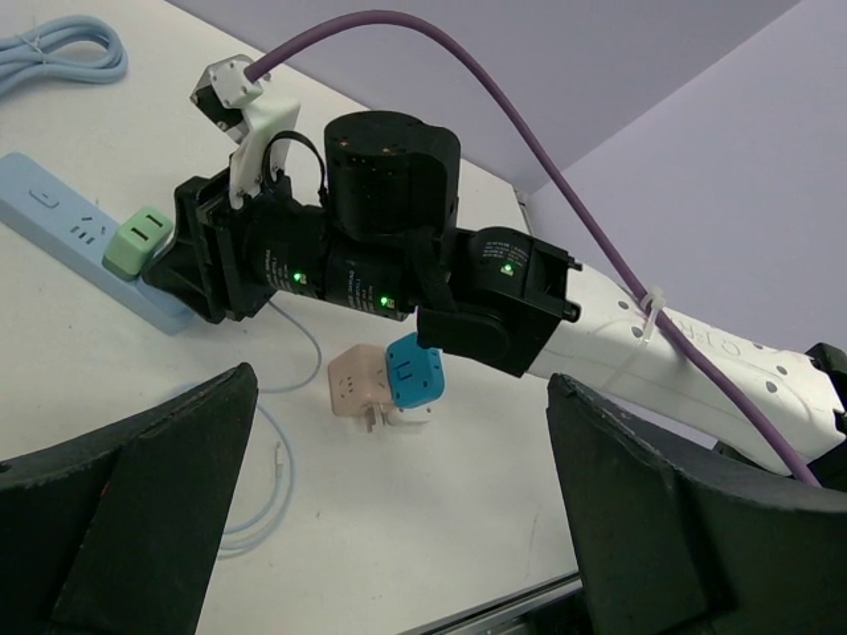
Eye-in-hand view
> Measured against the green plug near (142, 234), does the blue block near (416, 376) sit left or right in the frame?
right
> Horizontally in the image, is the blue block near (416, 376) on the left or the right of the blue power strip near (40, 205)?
right
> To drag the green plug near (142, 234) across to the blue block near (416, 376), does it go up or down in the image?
down
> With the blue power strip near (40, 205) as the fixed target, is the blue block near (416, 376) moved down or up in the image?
up
